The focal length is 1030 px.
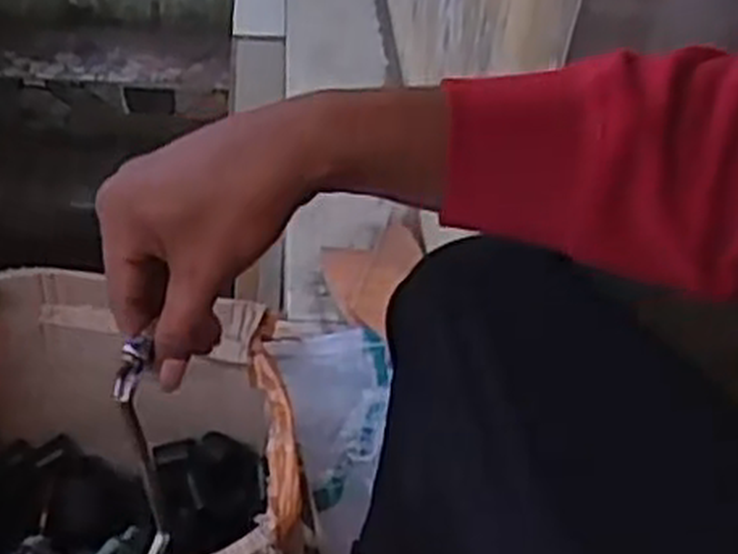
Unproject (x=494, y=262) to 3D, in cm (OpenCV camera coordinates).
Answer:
(7.4, -0.8, 63.6)

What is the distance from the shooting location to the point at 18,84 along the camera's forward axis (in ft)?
7.681

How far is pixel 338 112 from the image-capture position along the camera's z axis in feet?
1.512

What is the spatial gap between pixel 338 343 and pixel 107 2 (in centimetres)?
172.1

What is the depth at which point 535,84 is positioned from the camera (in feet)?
1.588

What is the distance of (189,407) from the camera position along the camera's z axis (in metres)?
1.001

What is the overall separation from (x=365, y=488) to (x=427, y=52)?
55.0 centimetres

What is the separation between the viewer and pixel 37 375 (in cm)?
99.8

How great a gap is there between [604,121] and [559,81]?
0.095 feet

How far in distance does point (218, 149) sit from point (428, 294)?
210 millimetres

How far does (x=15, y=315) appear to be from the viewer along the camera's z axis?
950 mm

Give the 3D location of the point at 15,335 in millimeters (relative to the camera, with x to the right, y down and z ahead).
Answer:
(-343, 56, 964)

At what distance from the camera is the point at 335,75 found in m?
1.621

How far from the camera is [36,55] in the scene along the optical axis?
7.946ft

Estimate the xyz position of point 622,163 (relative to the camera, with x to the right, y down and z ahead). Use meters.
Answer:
(0.110, -0.050, 0.478)

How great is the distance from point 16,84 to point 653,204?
6.953 ft

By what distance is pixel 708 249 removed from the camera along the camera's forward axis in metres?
0.502

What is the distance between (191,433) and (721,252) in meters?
0.662
